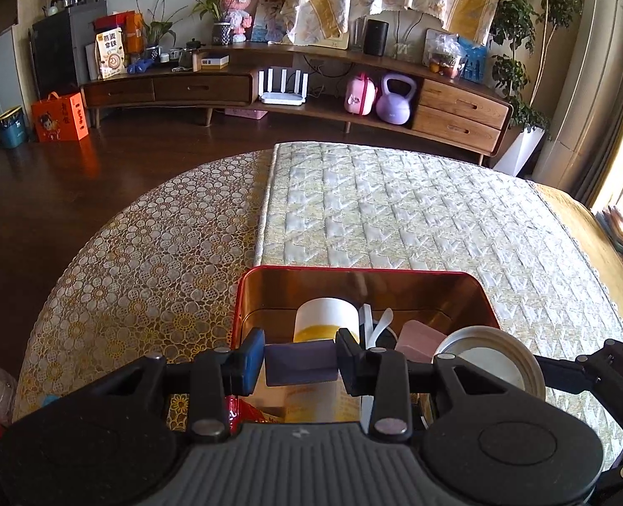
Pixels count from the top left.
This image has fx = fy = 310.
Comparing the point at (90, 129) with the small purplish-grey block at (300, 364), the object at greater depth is the point at (90, 129).
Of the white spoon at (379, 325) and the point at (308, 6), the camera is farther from the point at (308, 6).
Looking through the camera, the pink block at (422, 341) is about 23 centimetres away.
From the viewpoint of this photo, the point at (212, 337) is 24 centimetres away.
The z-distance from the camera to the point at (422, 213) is 38 centimetres.
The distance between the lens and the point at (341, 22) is 128 centimetres.
